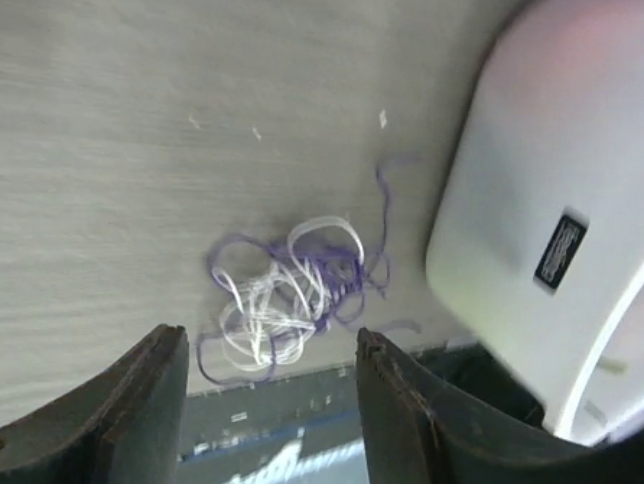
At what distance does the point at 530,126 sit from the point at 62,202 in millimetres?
238

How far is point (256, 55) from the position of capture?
0.25 m

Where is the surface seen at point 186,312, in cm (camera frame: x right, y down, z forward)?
(-7.4, 3.9, 30.5)

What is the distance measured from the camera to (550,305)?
1.020 ft

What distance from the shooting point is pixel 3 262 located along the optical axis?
224mm

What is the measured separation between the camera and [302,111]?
0.28 m

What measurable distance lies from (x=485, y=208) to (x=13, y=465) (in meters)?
0.32

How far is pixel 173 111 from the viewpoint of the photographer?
236mm

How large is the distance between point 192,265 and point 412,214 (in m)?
0.16

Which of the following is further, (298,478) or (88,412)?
(298,478)

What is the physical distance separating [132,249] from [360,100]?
138 mm

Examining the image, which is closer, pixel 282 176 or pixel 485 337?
pixel 282 176

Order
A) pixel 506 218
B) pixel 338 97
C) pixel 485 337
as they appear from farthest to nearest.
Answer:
pixel 485 337 > pixel 506 218 > pixel 338 97

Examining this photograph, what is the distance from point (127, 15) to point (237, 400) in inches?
10.16

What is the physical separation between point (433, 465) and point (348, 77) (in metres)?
0.24

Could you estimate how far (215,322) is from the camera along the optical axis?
12.76 inches

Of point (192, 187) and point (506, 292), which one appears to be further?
point (506, 292)

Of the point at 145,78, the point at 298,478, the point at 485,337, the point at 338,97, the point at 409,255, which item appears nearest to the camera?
the point at 145,78

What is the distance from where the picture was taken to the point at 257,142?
0.27 meters

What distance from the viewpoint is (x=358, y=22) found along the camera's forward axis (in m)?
0.27

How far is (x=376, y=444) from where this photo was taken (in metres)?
0.12

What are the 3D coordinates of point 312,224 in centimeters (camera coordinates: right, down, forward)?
(-0.6, -1.0, 32.8)

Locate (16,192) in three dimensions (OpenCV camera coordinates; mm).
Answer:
(-119, -19, 213)
